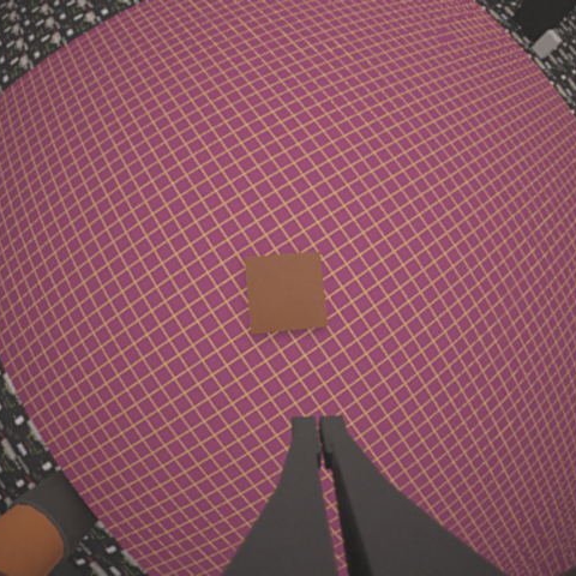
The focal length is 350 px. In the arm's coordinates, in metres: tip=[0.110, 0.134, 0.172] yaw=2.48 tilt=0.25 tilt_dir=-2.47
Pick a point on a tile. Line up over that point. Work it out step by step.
Tile: at (286, 292)
Spot straight below the gripper: (282, 360)
Gap right in the picture: about 0.003 m
Gap up in the picture: about 0.062 m
Picture right, in the arm's axes = (cos(yaw), sin(yaw)) = (cos(2.48), sin(2.48)) = (-0.789, 0.614)
Picture up, in the arm's axes = (-sin(yaw), cos(yaw)) = (-0.614, -0.789)
Move = gap right * picture right + gap up * picture up = 0.003 * (-0.789, 0.614) + 0.062 * (-0.614, -0.789) = (-0.040, -0.047) m
Goal = tip + move = (0.110, 0.134) + (-0.040, -0.047) = (0.070, 0.087) m
Distance to move = sqrt((-0.040)^2 + (-0.047)^2) = 0.062 m
Already lined up (within 0.02 m)? 0.062 >= 0.02, so no
